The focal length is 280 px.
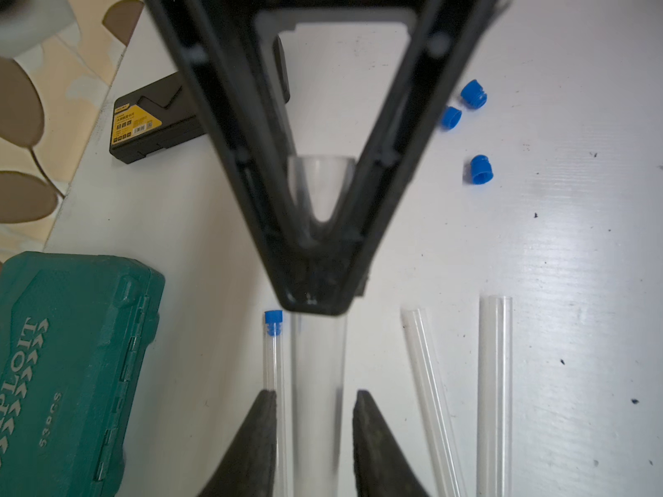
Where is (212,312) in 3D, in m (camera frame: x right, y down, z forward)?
(-0.119, 0.060, 0.270)

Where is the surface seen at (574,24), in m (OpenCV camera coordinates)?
(0.224, -0.195, 0.271)

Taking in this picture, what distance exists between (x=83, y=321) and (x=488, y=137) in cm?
39.6

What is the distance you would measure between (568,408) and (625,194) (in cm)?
15.5

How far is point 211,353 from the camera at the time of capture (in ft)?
0.848

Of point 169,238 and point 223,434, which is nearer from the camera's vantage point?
point 223,434

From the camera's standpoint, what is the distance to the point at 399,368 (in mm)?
222

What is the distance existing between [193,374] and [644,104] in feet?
1.445

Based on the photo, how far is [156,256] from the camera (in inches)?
12.03

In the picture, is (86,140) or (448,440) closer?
(448,440)

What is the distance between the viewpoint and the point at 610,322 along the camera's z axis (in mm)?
203

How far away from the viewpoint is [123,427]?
24.7 centimetres

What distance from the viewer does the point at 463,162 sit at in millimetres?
258

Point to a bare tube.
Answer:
(318, 356)

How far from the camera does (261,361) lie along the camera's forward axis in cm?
24.6

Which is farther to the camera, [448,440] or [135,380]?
[135,380]

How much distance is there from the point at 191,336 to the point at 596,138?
391mm

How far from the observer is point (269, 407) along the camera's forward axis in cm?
8.5
